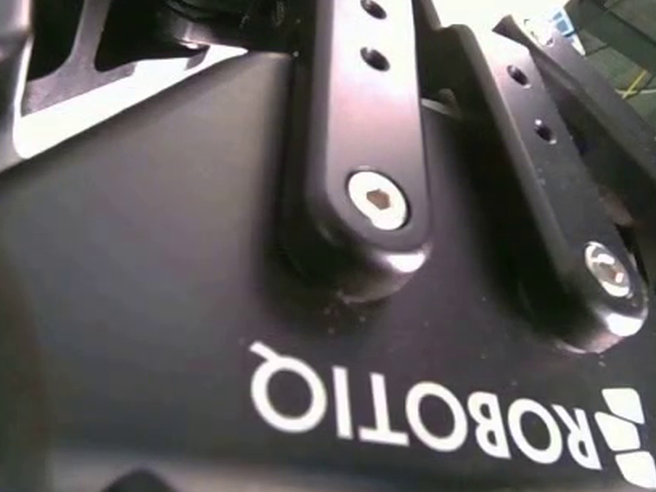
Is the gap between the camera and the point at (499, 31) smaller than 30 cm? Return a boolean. True
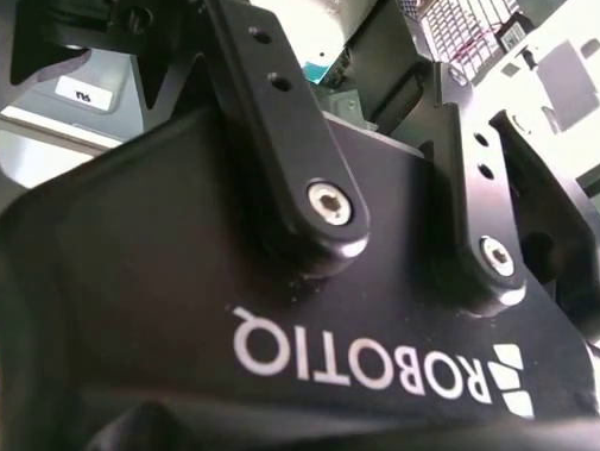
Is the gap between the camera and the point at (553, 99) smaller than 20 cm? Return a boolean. False
